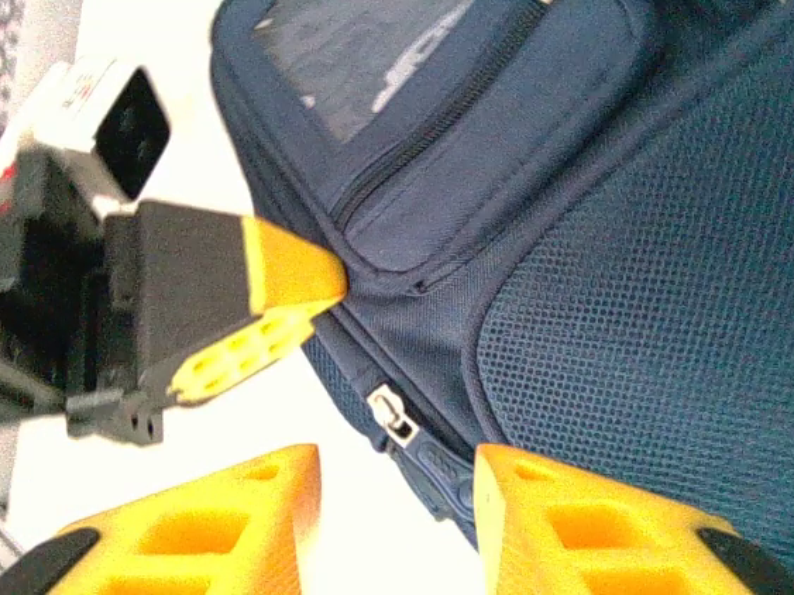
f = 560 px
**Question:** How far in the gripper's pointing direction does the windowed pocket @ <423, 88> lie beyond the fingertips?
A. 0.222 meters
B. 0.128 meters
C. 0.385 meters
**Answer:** B

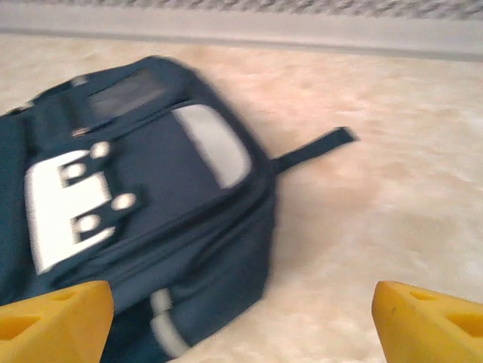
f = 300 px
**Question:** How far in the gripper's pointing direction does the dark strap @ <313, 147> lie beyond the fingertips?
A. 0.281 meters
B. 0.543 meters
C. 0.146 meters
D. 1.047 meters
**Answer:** A

